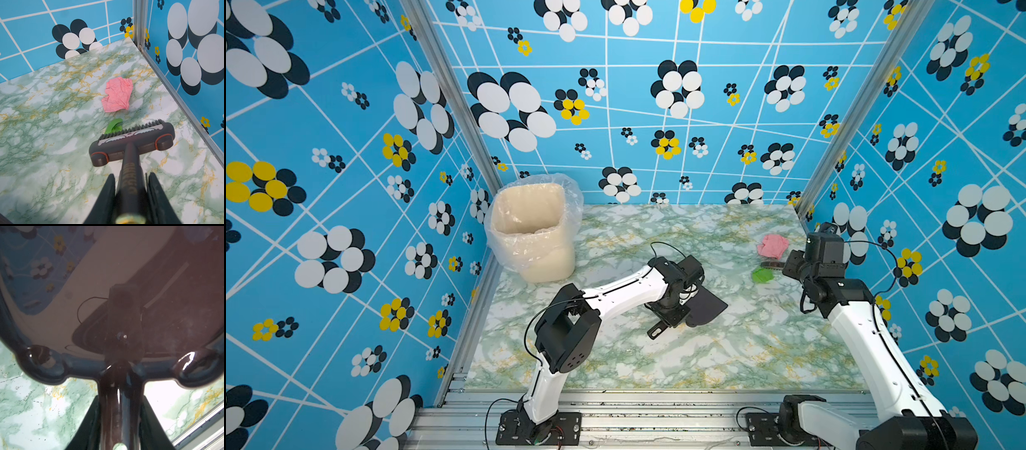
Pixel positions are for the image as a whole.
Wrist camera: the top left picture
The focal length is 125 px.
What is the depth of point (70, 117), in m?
0.36
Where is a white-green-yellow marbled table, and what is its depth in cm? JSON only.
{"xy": [18, 126], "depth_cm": 35.6}
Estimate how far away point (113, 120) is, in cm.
34.9
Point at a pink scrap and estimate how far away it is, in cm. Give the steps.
Position in the image: (118, 94)
Endpoints: (113, 111), (121, 77)
Apparent size = √((121 - 113)² + (111 - 77)²) = 35 px
True size ≈ 10.1 cm
Distance from the camera = focal length · true size / apparent size = 125 · 10.1 / 35 = 36.1 cm
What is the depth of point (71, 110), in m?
0.37
